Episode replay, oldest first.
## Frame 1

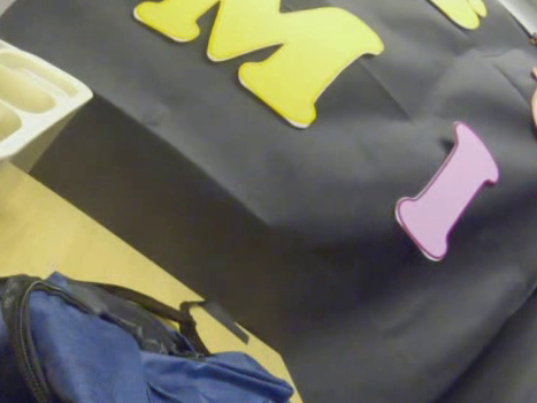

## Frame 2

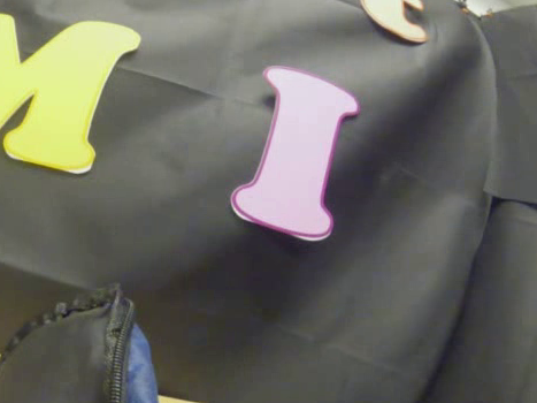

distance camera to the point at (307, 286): 596mm
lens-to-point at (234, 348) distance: 568mm
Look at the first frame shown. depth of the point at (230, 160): 621mm
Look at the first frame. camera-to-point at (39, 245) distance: 375mm
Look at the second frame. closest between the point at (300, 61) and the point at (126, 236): the point at (126, 236)
